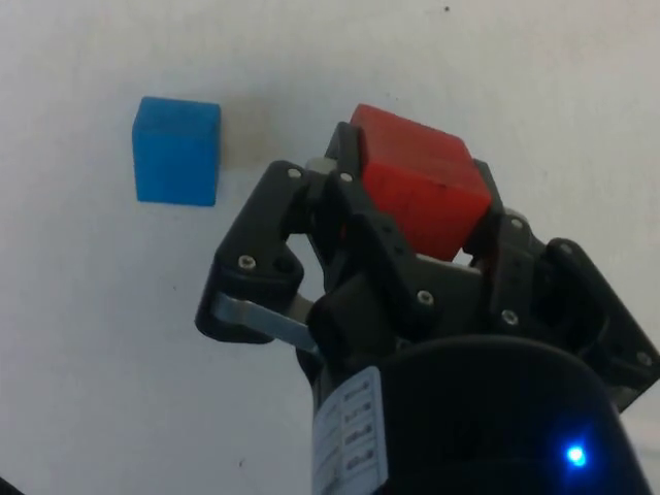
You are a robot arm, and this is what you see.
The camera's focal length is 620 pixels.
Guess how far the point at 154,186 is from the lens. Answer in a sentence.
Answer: As far as I can tell, the point at 154,186 is 39.3cm from the camera.
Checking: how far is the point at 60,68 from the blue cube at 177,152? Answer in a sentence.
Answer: In the real scene, the point at 60,68 and the blue cube at 177,152 are separated by 9.6cm, point to point.
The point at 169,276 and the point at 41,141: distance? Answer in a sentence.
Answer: Between the point at 169,276 and the point at 41,141, the distance is 13.7cm.
